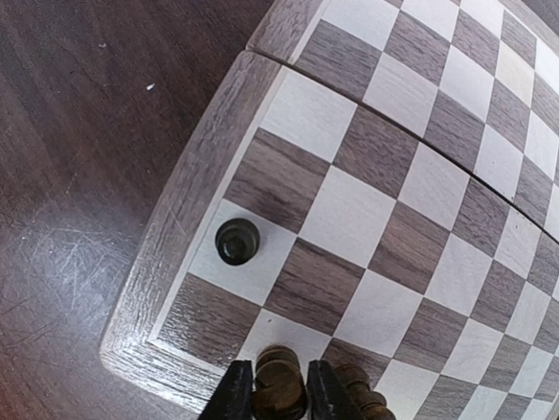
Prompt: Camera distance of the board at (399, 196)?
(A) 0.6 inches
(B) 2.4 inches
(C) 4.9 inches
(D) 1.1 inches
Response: (C)

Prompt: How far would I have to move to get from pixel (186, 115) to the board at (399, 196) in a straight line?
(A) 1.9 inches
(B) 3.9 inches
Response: (B)

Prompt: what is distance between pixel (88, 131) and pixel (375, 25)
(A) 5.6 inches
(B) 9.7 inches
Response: (A)

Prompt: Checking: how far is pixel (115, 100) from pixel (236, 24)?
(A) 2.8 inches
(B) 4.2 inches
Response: (A)

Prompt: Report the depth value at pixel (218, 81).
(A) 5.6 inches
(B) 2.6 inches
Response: (A)

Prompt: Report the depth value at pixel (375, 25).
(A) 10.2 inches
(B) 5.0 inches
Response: (B)

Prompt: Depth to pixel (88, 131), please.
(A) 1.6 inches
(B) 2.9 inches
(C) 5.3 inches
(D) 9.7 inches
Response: (C)

